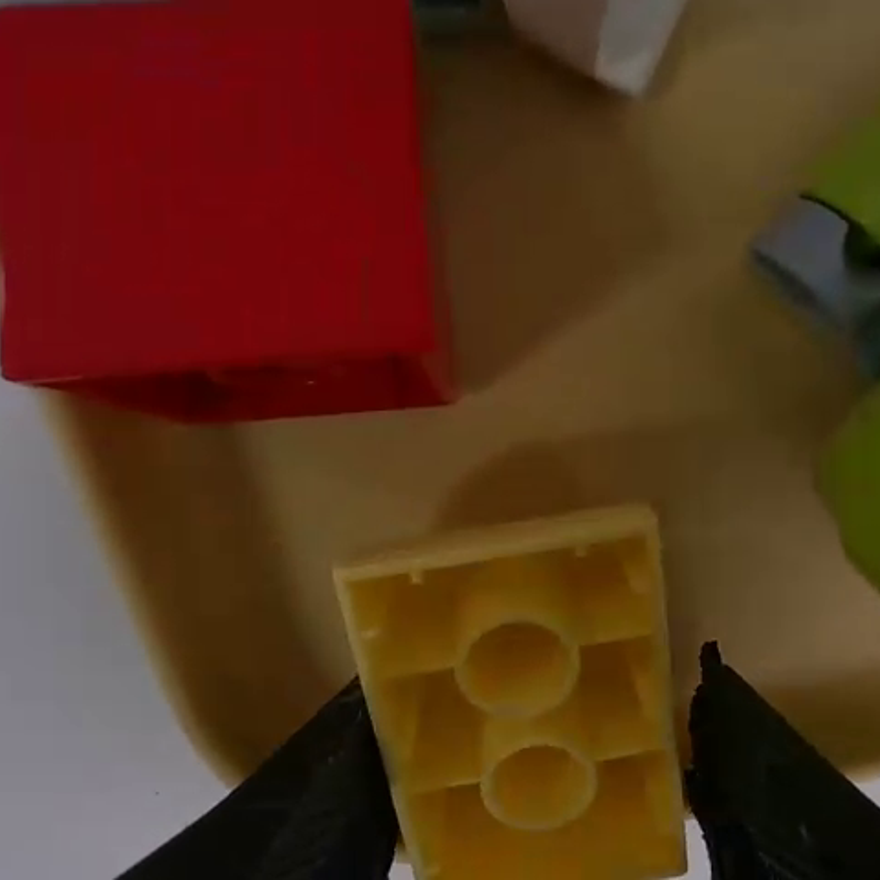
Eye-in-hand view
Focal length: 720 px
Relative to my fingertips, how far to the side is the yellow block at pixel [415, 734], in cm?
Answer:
left by 1.4
